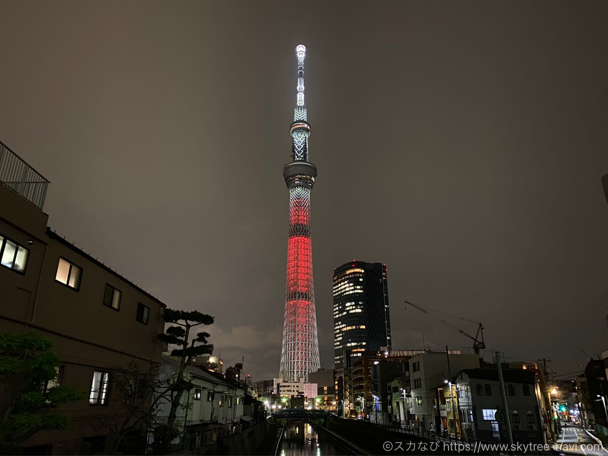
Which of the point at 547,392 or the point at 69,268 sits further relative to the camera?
the point at 547,392

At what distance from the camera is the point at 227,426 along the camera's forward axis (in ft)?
92.6

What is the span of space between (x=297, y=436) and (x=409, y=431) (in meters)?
28.7

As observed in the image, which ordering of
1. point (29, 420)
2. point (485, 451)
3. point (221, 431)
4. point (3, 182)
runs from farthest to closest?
1. point (221, 431)
2. point (485, 451)
3. point (3, 182)
4. point (29, 420)

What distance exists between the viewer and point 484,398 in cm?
3638

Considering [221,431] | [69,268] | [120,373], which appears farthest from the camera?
[221,431]

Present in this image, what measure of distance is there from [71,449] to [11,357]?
6480mm

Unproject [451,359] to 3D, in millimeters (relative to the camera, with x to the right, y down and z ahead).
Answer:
(17458, 15483, 48382)

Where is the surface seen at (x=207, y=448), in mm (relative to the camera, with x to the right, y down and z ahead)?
(-4935, 11213, 20873)

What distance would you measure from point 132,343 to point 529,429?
110 ft

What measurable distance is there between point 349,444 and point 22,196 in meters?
37.5

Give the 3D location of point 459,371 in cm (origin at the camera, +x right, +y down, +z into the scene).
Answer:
(1599, 1478, 4216)

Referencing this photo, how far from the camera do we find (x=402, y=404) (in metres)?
56.2

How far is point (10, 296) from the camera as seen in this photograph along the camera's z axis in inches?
418

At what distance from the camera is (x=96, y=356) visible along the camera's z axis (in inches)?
567

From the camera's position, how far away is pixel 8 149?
1161 cm

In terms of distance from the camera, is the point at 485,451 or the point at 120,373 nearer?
the point at 120,373

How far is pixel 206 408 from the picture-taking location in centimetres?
2695

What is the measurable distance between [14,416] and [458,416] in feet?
130

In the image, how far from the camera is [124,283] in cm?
1709

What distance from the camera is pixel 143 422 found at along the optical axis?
53.9 ft

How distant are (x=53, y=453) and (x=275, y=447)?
32.6 metres

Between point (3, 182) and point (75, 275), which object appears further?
point (75, 275)
